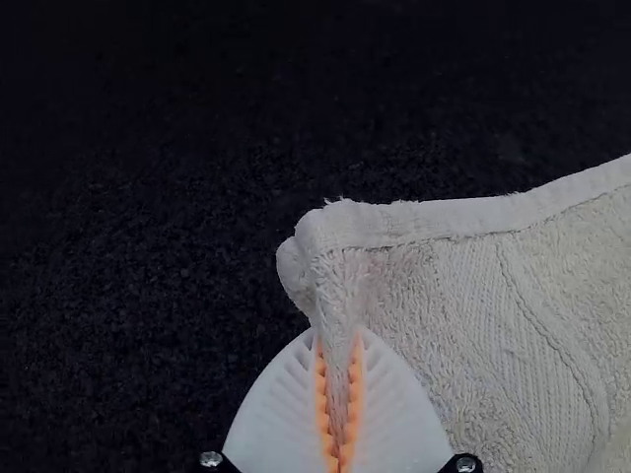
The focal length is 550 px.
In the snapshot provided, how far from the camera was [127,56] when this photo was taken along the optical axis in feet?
0.632

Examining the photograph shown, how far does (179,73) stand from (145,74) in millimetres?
14

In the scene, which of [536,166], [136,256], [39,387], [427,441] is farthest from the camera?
[536,166]

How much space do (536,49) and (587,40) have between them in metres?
0.039

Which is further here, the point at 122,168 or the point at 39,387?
the point at 122,168

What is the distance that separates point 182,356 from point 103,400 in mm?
28

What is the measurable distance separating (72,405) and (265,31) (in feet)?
0.519

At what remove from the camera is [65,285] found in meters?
0.145

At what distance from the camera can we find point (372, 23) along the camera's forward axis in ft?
0.692

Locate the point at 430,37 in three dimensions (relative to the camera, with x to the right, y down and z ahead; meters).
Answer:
(0.036, -0.087, 0.210)

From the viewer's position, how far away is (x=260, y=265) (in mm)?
155

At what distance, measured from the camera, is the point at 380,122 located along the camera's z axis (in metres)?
0.184

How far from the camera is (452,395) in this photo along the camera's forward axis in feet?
0.429

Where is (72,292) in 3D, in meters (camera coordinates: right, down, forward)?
(-0.082, 0.014, 0.144)

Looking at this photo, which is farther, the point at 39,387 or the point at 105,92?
the point at 105,92

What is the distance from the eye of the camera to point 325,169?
172 mm

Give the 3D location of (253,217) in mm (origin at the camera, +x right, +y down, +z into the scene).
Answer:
(-27, -9, 162)

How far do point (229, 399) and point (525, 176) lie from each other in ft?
0.398

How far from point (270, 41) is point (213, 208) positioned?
8.0 cm

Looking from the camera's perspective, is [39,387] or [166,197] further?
[166,197]

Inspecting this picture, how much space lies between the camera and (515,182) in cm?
17.7

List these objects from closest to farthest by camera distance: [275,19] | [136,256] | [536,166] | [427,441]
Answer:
[427,441]
[136,256]
[536,166]
[275,19]

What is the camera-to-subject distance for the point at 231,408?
0.135 meters
